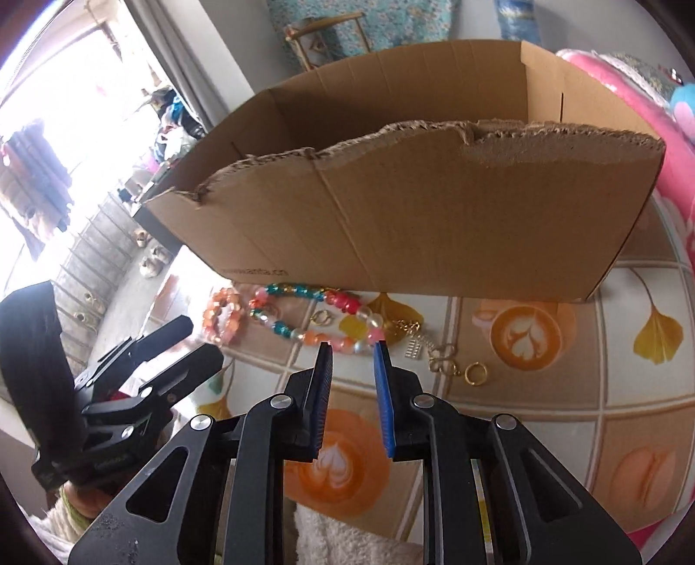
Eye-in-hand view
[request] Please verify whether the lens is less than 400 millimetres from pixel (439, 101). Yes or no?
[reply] Yes.
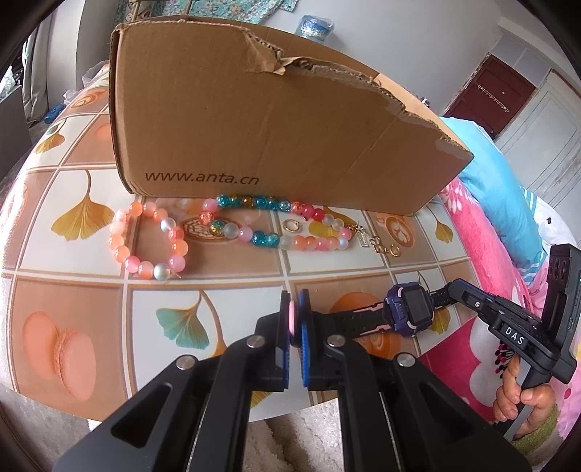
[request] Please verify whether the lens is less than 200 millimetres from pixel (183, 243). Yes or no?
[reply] Yes.
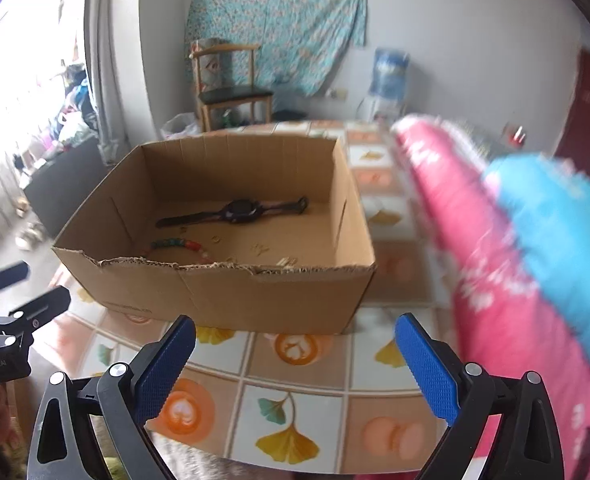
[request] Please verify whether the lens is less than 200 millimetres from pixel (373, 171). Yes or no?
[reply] No.
